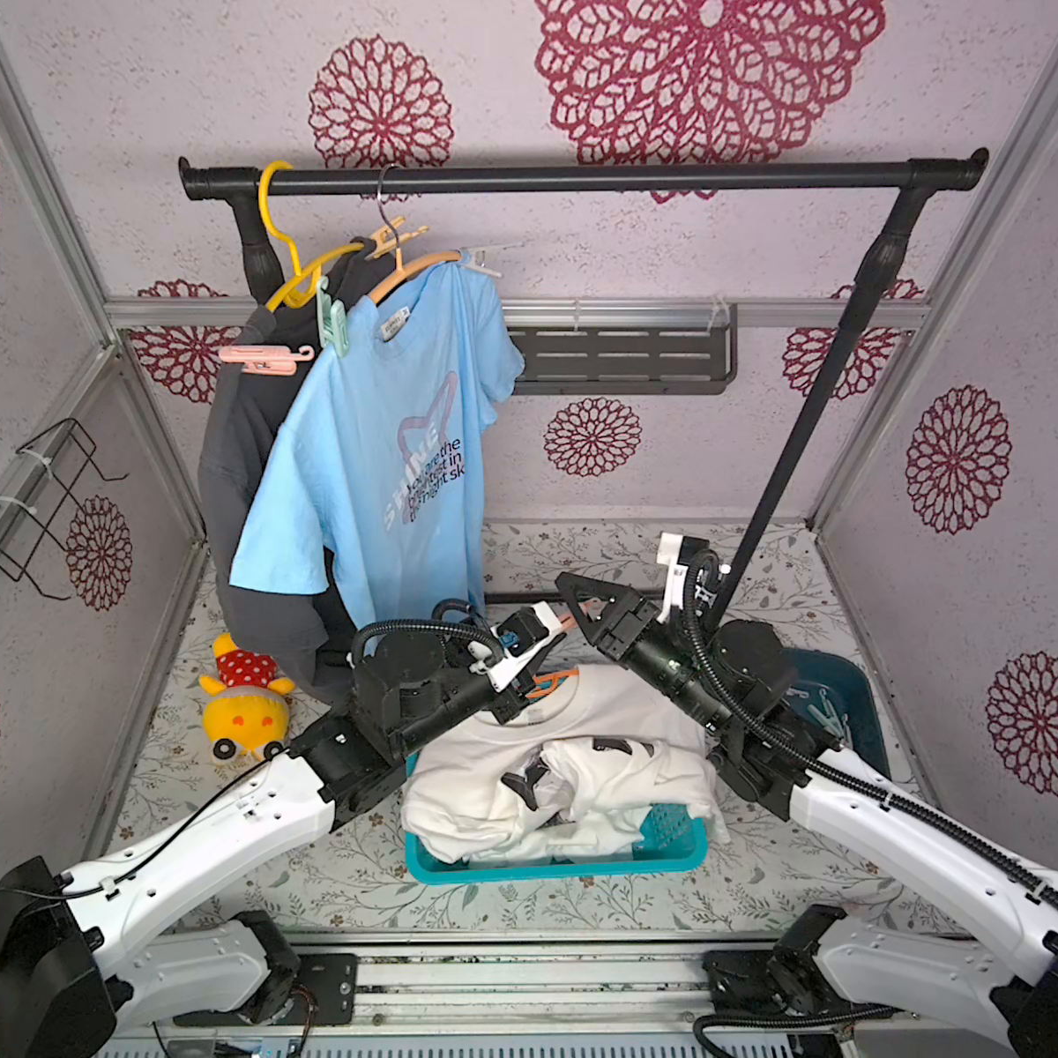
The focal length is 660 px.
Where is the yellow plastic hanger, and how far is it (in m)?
(305, 284), 0.620 m
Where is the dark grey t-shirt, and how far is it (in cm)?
(242, 415), 56.9 cm
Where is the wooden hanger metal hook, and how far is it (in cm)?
(403, 271), 58.7 cm
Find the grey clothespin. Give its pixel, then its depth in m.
(479, 260), 0.688 m
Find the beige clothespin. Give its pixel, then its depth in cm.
(383, 240), 69.3 cm
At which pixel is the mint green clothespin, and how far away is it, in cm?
(331, 312), 49.8 cm
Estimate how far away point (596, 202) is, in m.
0.86
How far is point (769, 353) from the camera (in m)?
1.03
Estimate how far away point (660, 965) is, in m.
0.79
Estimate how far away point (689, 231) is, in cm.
88.4
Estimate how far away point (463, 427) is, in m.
0.83
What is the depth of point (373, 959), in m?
0.79
